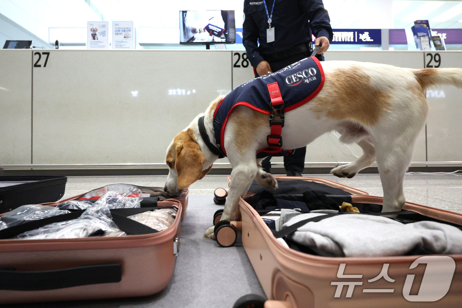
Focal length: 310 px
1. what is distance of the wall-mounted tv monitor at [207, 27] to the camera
3.06 meters
